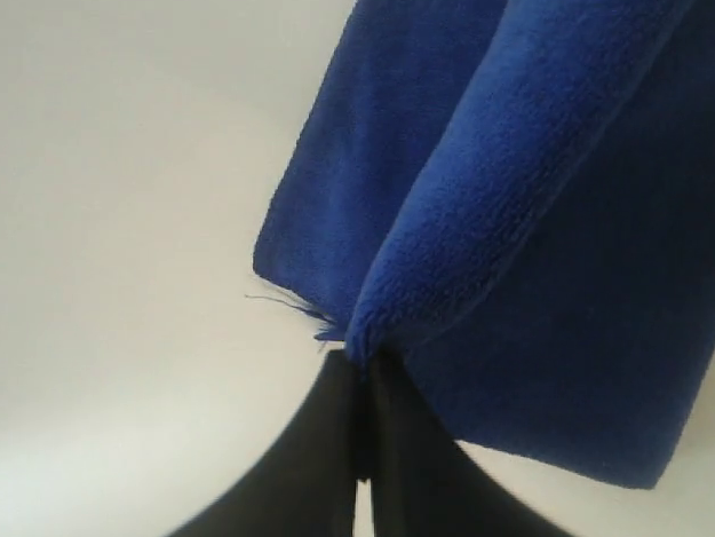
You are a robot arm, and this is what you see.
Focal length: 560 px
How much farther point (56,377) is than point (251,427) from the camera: 5.6 centimetres.
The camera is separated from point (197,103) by 30.6 centimetres.
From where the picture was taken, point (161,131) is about 31.6 centimetres away.
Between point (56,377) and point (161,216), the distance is 11.9 centimetres.
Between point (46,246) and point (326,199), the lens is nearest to point (326,199).
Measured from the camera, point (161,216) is 31.4 centimetres away.
